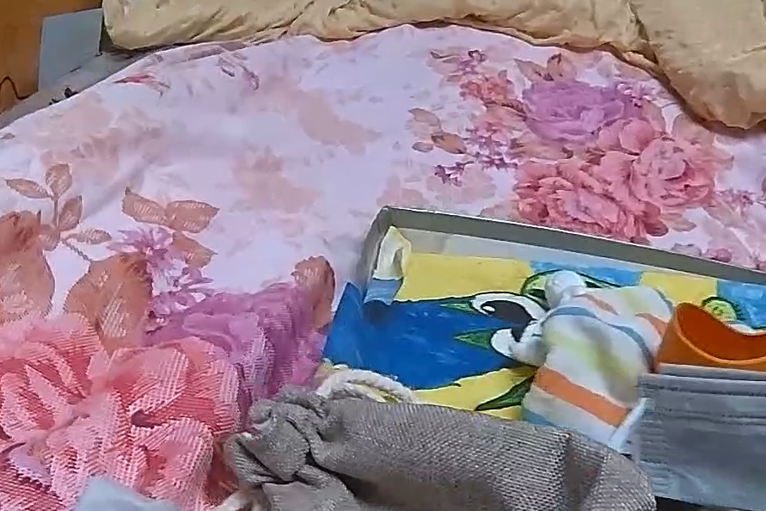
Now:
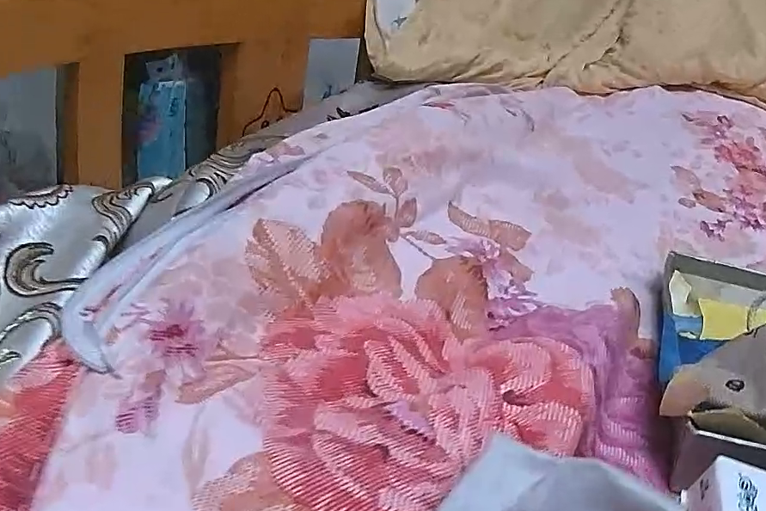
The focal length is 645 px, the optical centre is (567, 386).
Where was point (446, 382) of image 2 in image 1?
[77, 410]
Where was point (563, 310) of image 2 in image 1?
[233, 297]
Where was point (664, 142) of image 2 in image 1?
[407, 84]
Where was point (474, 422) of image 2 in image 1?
[94, 457]
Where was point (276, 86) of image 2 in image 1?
[7, 75]
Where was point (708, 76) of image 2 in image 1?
[462, 9]
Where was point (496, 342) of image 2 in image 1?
[144, 350]
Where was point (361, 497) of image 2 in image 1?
out of view
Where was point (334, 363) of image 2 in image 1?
out of view
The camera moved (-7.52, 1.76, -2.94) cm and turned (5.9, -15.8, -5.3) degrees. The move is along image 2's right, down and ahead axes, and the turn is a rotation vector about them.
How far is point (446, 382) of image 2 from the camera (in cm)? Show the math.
Match in image 1: (77, 410)
Lens distortion: too large to triangulate
Depth by eye ~ 25.6 cm
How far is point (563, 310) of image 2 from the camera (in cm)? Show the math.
Match in image 1: (233, 297)
Lens distortion: too large to triangulate
Depth by eye ~ 35.0 cm
